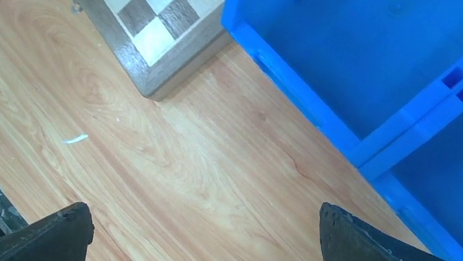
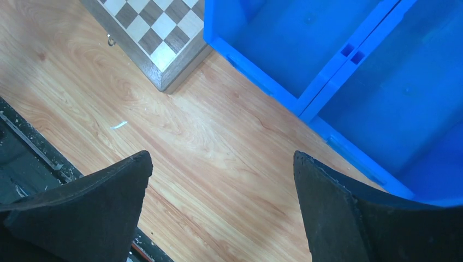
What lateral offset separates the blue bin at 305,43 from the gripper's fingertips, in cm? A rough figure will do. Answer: Right: 11 cm
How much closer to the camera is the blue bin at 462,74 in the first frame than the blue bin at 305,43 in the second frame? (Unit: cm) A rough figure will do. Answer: 12 cm
